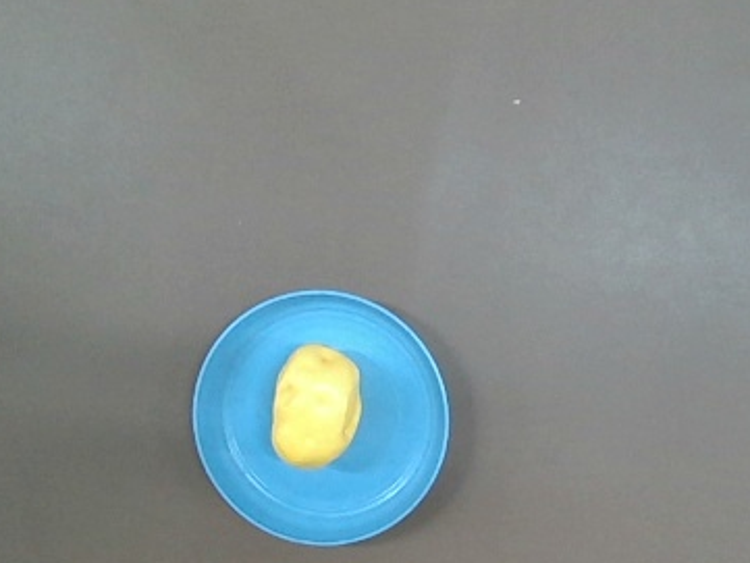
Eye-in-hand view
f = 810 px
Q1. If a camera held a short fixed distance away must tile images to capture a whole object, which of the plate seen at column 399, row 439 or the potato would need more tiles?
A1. The plate.

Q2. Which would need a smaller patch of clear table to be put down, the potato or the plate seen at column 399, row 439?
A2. The potato.

